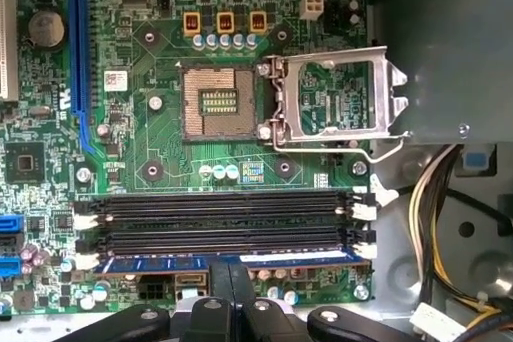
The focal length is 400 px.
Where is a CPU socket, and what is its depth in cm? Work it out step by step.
Position in the image: (218, 103)
Edge pixels: (219, 66), (219, 140)
Size in the image = 140 - 66 = 74 px
True size ≈ 4.2 cm
Distance = focal length × true size / size in the image = 400 × 4.2 / 74 = 22.7 cm
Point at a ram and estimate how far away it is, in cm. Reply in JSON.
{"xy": [161, 264], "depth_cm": 20.2}
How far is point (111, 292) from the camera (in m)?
0.224
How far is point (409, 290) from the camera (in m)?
0.239
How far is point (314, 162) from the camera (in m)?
0.225
